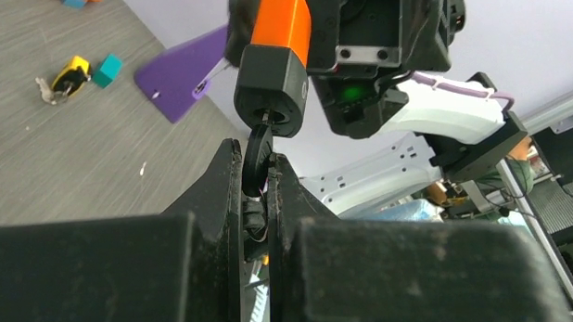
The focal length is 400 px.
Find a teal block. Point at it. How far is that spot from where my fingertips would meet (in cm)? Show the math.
Where the fingertips would meet: pixel (260, 158), depth ≈ 14.9 cm
Teal block: pixel (103, 77), depth ≈ 60.1 cm
Ahead = object depth - fingertip depth = 60.1 - 14.9 = 45.2 cm
Right of the fingertips ≈ -24.6 cm
Down from the fingertips ≈ -6.5 cm
Distance = sqrt(ahead^2 + right^2 + down^2) = sqrt(45.2^2 + (-24.6)^2 + (-6.5)^2) = 51.9 cm
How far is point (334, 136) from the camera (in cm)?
89.5
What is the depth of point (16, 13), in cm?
55.7
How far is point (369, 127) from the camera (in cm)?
35.1
